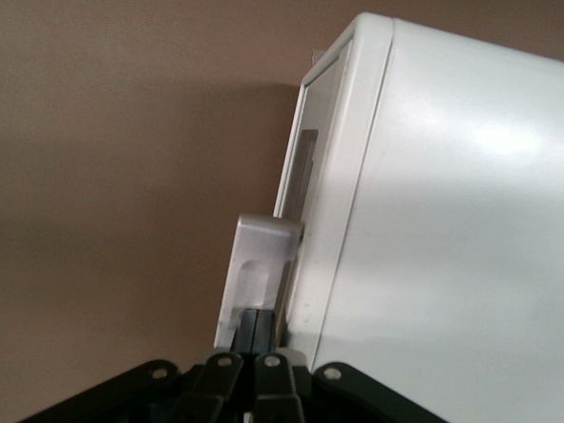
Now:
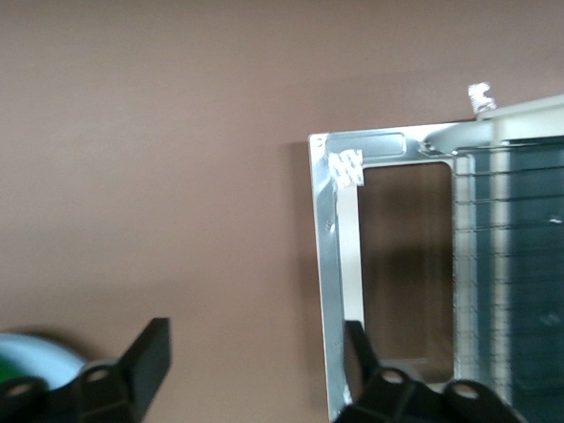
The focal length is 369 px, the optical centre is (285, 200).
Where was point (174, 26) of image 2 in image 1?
out of view
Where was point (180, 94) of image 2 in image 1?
out of view
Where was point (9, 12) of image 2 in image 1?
out of view
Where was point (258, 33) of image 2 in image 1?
out of view
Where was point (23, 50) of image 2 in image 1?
out of view
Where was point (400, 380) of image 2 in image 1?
on the gripper
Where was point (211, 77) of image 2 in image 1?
out of view
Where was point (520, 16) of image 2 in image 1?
out of view
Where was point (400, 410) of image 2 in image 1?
on the gripper
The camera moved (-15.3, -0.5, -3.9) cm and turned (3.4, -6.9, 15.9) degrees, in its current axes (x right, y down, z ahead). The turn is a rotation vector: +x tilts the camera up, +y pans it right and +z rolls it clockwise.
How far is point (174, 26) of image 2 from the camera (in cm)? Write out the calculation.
Same point in image 1: out of view, so can't triangulate
Estimated depth: about 35.2 cm
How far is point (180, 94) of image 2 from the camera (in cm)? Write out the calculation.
Same point in image 1: out of view, so can't triangulate
Estimated depth: about 35.9 cm
